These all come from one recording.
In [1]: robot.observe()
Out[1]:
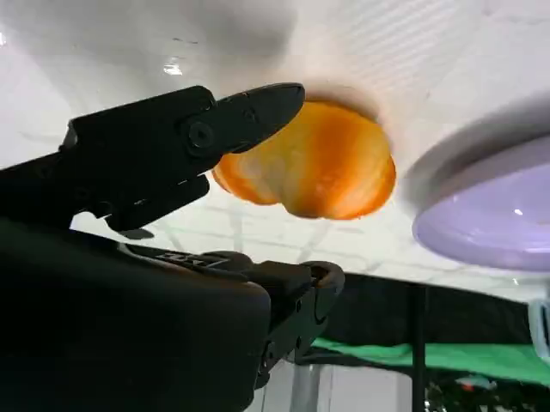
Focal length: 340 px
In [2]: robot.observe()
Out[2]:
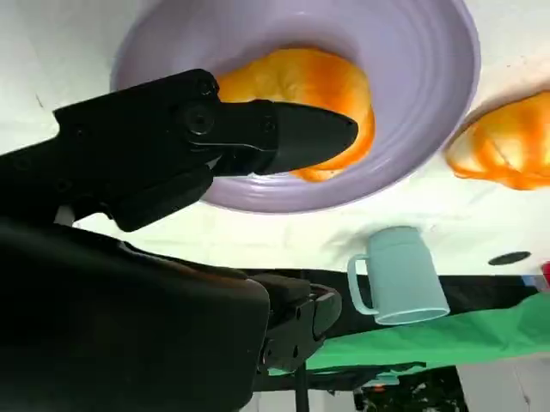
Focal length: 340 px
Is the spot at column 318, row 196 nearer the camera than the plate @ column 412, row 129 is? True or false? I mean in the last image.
False
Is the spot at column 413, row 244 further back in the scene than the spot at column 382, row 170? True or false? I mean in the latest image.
True
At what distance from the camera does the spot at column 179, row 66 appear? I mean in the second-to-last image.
About 0.160 m
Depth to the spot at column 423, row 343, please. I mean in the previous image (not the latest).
About 0.699 m
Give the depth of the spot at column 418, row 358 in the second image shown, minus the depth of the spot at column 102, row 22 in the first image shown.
0.675 m
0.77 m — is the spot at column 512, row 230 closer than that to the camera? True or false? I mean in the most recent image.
True
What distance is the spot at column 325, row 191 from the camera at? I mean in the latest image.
About 0.273 m
